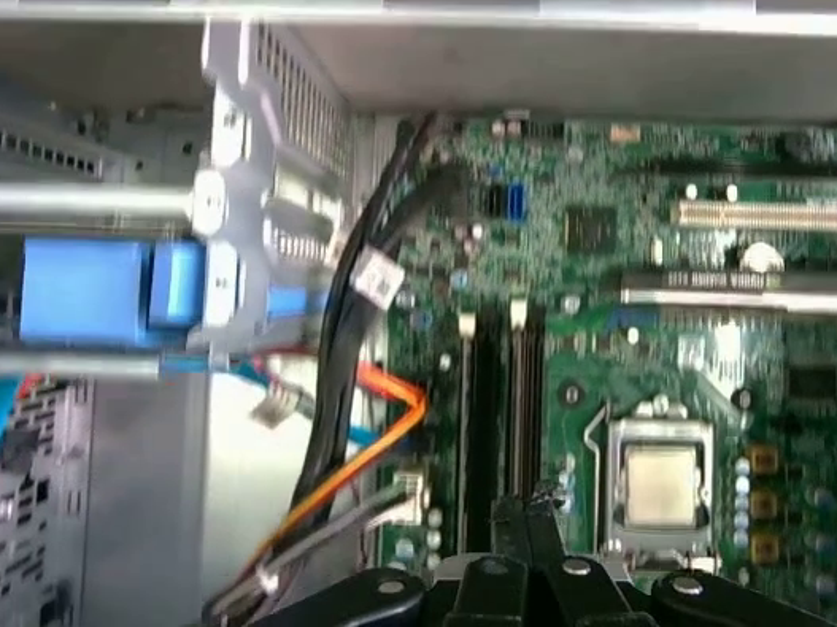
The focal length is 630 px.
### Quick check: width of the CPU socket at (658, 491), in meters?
0.045 m

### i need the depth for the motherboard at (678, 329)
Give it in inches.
10.8 in

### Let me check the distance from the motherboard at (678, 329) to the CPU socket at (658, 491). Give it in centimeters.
6.9 cm

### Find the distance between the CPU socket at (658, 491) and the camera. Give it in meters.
0.264 m

